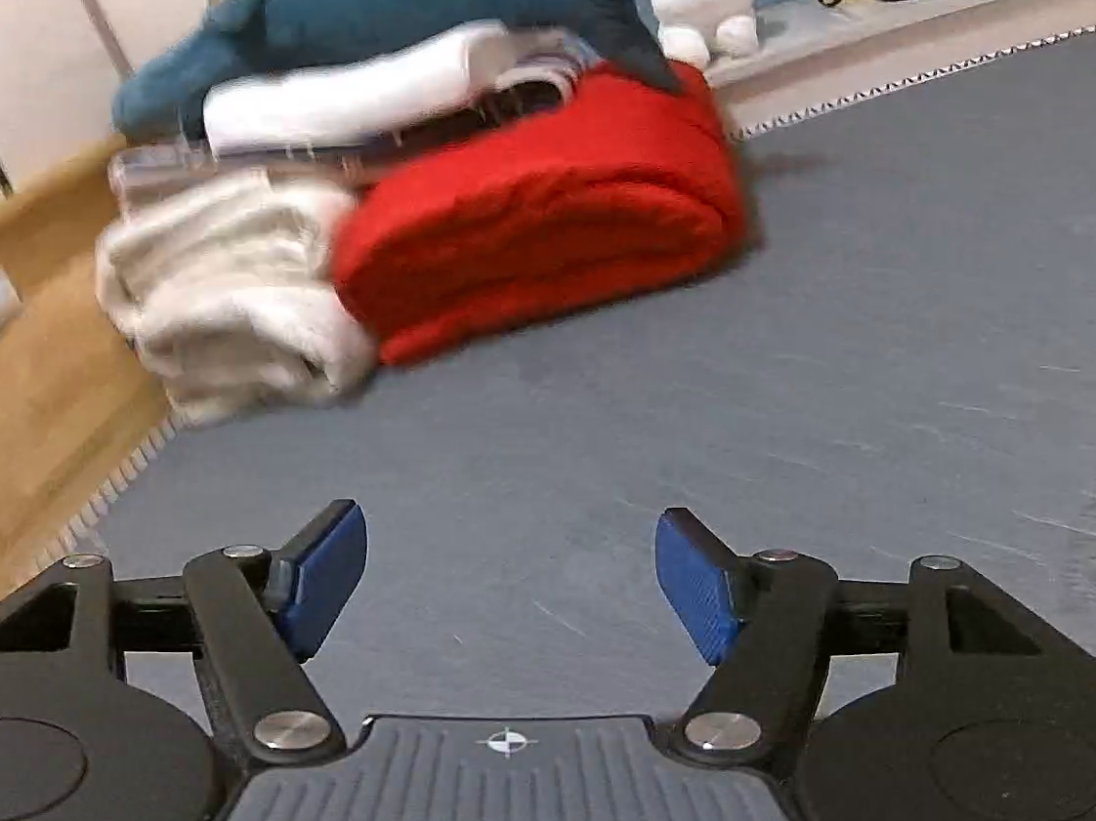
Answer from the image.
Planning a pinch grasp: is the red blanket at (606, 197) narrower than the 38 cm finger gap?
yep
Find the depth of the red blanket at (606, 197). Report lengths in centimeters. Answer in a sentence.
The range from the camera to the red blanket at (606, 197) is 85.4 cm.
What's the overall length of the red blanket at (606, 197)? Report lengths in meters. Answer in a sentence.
Measured end to end, the red blanket at (606, 197) is approximately 0.590 m.
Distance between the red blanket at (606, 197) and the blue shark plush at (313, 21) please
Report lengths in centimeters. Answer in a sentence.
From the red blanket at (606, 197) to the blue shark plush at (313, 21) it is 59.3 cm.
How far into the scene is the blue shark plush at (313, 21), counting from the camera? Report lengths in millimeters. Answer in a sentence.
From where the picture was taken, the blue shark plush at (313, 21) is about 1062 mm away.
